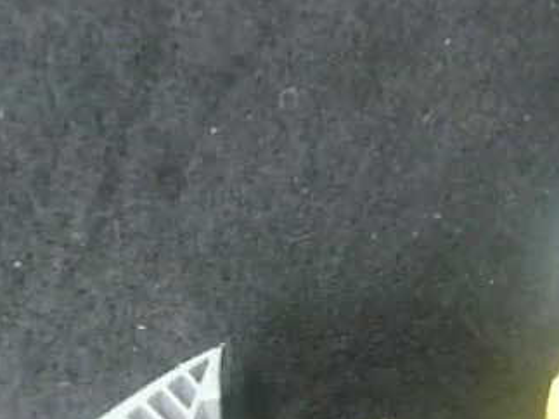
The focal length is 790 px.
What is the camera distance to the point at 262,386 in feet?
0.453

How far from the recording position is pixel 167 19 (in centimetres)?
13.4

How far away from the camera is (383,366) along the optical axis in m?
0.137

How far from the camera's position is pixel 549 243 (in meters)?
0.135

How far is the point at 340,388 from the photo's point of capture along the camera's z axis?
5.41 inches

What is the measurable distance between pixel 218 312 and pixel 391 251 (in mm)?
32

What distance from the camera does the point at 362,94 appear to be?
0.134m

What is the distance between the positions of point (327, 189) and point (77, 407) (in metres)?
0.059

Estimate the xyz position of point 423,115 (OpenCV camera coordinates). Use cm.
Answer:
(2.4, -1.6, 13.4)

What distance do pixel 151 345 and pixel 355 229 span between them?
0.136ft

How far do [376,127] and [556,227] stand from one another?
36 millimetres

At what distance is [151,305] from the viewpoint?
13.8cm

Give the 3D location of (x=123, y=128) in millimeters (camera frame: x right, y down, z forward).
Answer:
(-26, -14, 136)

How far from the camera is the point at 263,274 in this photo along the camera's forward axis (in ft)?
0.449

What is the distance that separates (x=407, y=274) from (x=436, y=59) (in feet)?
0.120

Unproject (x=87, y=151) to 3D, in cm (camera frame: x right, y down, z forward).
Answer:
(-3.3, -1.0, 13.6)

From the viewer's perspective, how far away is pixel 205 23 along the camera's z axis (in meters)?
0.134
